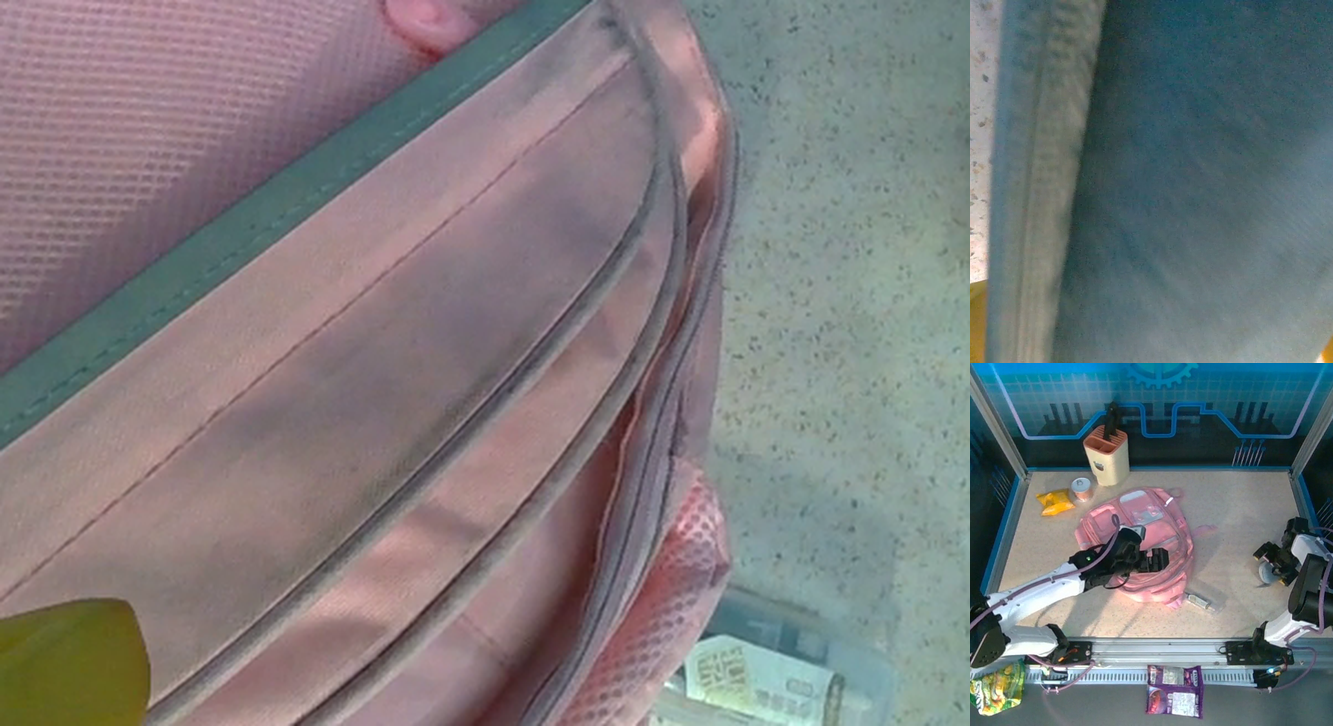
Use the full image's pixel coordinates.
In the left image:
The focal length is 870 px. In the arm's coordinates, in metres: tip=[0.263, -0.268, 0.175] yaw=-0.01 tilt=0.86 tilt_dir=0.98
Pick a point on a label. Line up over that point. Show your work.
Label: at (780, 682)
Where the gripper would land: (331, 593)
Error right in the image ≈ 0.173 m
Error up in the image ≈ -0.040 m
Image right, in the arm's axes = (cos(yaw), sin(yaw)) = (cos(-0.01), sin(-0.01)) = (1.000, -0.010)
Image up, in the arm's axes = (-sin(yaw), cos(yaw)) = (0.010, 1.000)
Move = error right × image right + error up × image up = 0.173 × (1.000, -0.010) + (-0.040) × (0.010, 1.000) = (0.173, -0.042) m
New position = tip + move = (0.263, -0.268) + (0.173, -0.042) = (0.436, -0.310) m
Length of the move = √(0.173² + (-0.042)²) = 0.178 m
Lined up already (within 0.02 m)? 0.178 ≥ 0.02, so no
